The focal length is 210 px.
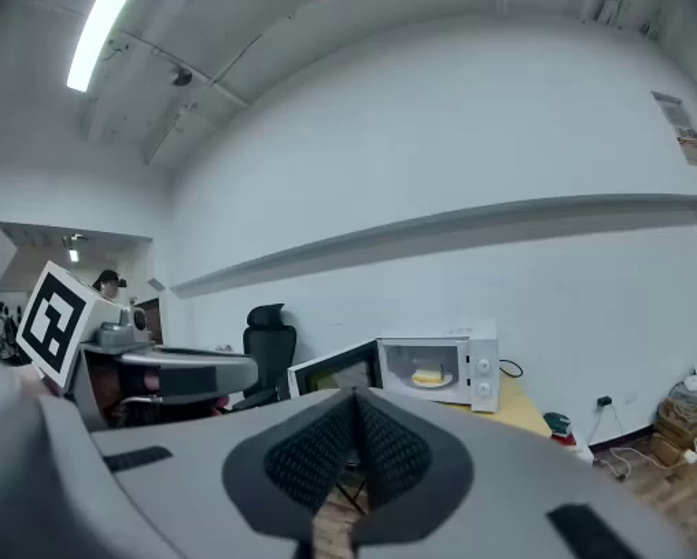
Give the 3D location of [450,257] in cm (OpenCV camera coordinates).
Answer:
(54.8, -12.1, 104.0)

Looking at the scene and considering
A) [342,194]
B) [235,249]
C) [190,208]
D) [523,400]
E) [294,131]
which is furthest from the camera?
[190,208]

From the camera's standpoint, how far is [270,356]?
1320 mm

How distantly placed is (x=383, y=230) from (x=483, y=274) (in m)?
0.589

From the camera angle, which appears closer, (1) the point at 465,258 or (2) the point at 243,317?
(1) the point at 465,258

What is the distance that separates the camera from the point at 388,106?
1058 millimetres

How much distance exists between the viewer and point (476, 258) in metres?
0.980

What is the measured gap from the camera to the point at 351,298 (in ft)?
4.180

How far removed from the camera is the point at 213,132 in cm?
201.8

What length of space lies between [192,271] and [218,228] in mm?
625

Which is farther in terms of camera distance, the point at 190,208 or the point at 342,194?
the point at 190,208

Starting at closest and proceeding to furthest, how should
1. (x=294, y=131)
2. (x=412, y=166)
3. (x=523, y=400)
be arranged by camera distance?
(x=523, y=400), (x=412, y=166), (x=294, y=131)

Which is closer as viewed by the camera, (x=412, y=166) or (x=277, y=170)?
(x=412, y=166)

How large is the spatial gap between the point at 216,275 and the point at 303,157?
4.357 feet

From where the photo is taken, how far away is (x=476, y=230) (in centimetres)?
98.6

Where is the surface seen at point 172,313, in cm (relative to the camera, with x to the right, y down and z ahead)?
(-255.3, 47.5, 247.8)

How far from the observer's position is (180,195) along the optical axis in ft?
7.328

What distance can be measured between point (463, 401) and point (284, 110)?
2.234 m

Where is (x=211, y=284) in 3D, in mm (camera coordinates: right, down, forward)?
(-1441, 50, 1978)

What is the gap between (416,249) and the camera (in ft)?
3.686

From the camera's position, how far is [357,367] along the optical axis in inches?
28.16

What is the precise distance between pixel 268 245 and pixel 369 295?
30.72 inches

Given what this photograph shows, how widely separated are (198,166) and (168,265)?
4.324 ft
